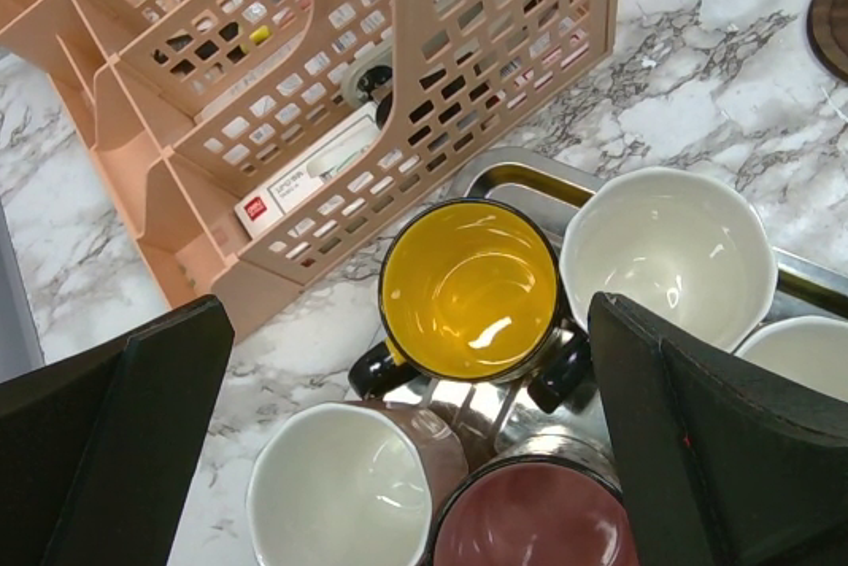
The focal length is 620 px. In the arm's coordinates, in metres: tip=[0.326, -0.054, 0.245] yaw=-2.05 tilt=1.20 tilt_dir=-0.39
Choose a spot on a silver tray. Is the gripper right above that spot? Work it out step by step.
Silver tray: pixel (493, 417)
Going straight down, the gripper lands at: (493, 367)
Gap right in the picture ≈ -0.013 m
Gap up in the picture ≈ -0.020 m
Picture right, in the arm's axes = (cos(yaw), sin(yaw)) = (cos(-2.05), sin(-2.05)) = (-0.461, -0.887)
Picture up, in the arm's axes = (-sin(yaw), cos(yaw)) = (0.887, -0.461)
Move = gap right · picture right + gap up · picture up = -0.013 · (-0.461, -0.887) + (-0.020) · (0.887, -0.461) = (-0.012, 0.021) m
New position = tip + move = (0.326, -0.054) + (-0.012, 0.021) = (0.314, -0.033) m
Length of the move = √((-0.012)² + 0.021²) = 0.024 m
Lined up (within 0.02 m)? 0.024 ≥ 0.02, so no
